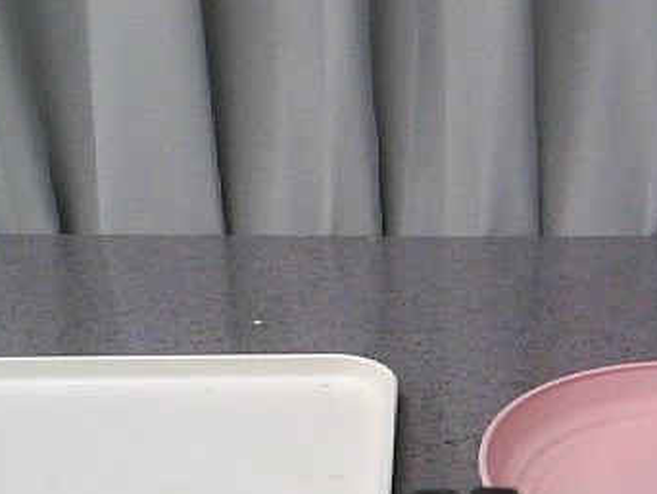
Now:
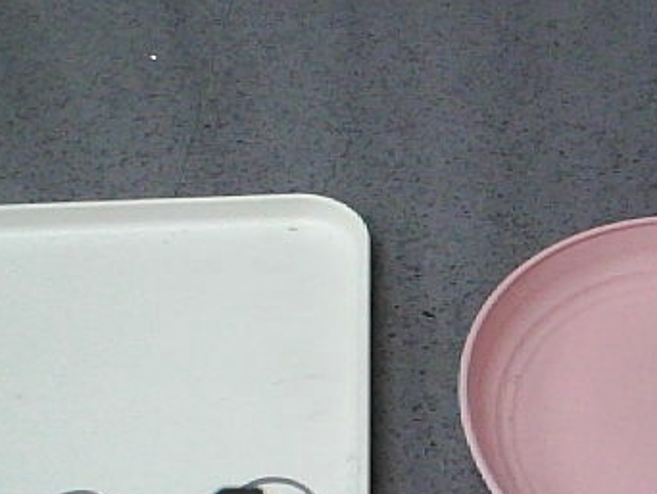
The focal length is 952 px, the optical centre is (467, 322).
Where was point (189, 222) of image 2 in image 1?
[231, 376]
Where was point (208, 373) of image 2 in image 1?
[236, 472]
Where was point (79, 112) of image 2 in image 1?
[142, 318]
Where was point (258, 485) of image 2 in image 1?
out of view
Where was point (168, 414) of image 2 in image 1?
out of view
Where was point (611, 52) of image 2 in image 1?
[618, 291]
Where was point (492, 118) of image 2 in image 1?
[511, 325]
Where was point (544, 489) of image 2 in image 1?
out of view
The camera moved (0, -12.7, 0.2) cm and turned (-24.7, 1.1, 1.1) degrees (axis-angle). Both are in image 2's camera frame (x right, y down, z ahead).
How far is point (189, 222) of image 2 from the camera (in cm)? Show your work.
Same point in image 1: (231, 376)
Lens distortion: small
With the camera's turn undone = (231, 376) rotated by (24.7, -1.1, -1.1) degrees = (190, -48)
Parallax in y = -48 - 222 = -270 px
Pixels from centre = -48 - 322 = -370 px
Depth = (focal length · move down - pixels from centre · move ahead) / parallax = (952 · (-12.7) - (-370) · 0.2) / (-270) = (-12090.4 - (-74)) / (-270) = -12016.4 / (-270) = 44.5 cm
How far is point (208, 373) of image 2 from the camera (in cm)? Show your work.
Same point in image 1: (236, 472)
Lens distortion: small
With the camera's turn undone = (236, 472) rotated by (24.7, -1.1, -1.1) degrees = (209, 58)
Parallax in y = 58 - 373 = -315 px
Pixels from centre = 58 - 322 = -264 px
Depth = (focal length · move down - pixels from centre · move ahead) / parallax = (952 · (-12.7) - (-264) · 0.2) / (-315) = (-12090.4 - (-52.8)) / (-315) = -12037.6 / (-315) = 38.2 cm
